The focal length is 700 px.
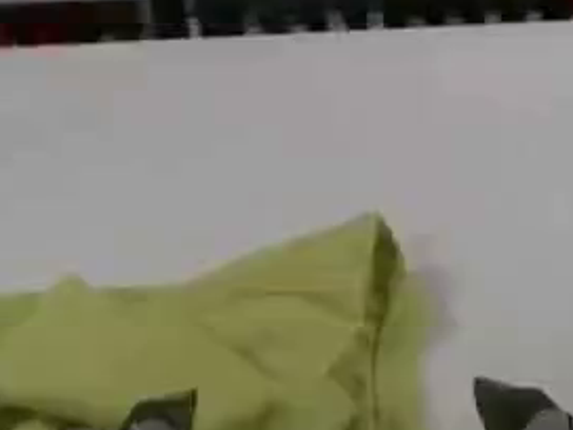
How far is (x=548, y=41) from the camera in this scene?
0.609m

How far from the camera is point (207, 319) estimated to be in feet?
1.060

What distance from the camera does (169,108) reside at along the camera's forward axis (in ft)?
1.733

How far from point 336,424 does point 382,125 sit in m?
0.271

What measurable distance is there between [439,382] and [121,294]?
15.8 centimetres

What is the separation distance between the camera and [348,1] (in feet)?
4.250

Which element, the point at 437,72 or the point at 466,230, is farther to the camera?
the point at 437,72

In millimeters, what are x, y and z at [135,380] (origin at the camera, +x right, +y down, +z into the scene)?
(-61, 68, 286)

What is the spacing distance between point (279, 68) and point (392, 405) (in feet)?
1.206

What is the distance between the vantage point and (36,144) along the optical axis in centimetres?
49.2

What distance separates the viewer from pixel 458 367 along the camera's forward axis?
0.295 meters

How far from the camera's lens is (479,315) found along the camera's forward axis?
0.323 metres

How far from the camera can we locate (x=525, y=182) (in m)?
0.418

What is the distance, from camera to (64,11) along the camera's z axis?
1.289 meters

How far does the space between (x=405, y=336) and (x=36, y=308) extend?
175 millimetres

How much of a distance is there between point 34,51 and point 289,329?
0.441 meters

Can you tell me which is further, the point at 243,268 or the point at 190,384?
the point at 243,268

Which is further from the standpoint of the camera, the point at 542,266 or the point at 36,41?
the point at 36,41

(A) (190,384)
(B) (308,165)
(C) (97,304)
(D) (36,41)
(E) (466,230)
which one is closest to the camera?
(A) (190,384)

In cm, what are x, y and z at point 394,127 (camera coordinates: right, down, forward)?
(7.6, -6.0, 48.8)

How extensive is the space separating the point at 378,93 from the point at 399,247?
0.197 m

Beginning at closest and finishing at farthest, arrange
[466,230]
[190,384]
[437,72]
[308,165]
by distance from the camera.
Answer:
[190,384] → [466,230] → [308,165] → [437,72]

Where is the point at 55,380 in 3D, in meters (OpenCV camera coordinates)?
(-0.094, 0.068, 0.287)
